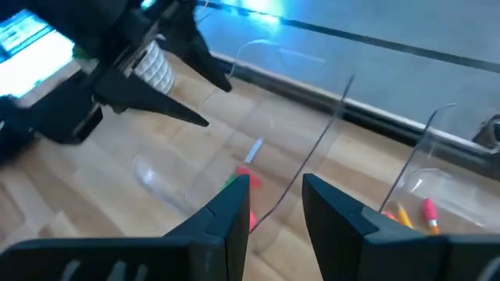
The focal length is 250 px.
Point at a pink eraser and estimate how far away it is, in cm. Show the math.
Pixel: (430, 211)
Edge pixels: (425, 199), (432, 219)
Apparent size = √((432 − 425)² + (219 − 199)²) = 21 px
Real size ≈ 2.3 cm
Depth = focal length × real size / apparent size = 250 × 2.3 / 21 = 27.4 cm
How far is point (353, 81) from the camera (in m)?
0.47
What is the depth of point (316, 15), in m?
2.07
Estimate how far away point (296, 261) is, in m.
0.30
